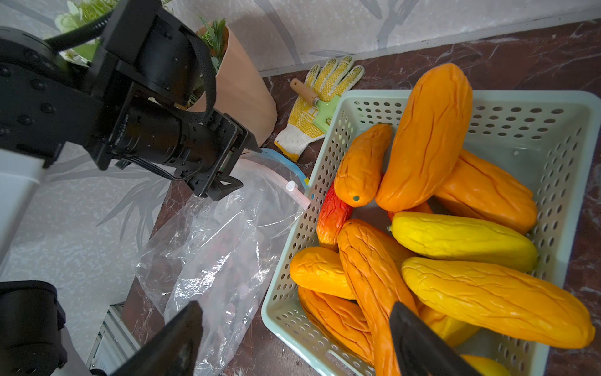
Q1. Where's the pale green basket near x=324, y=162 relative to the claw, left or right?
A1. Looks like right.

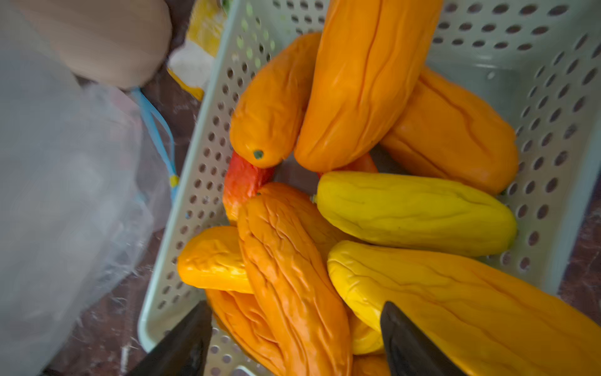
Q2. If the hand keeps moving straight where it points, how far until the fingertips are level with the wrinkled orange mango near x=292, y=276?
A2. 3.7 cm along the approach axis.

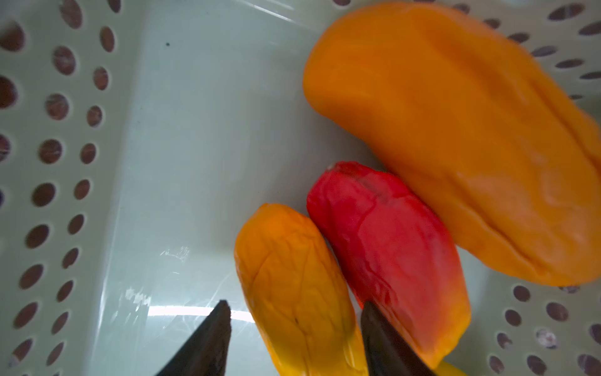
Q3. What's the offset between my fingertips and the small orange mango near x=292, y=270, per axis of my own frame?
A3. Head 0.1 cm to the left, 2.6 cm up and 0.4 cm back.

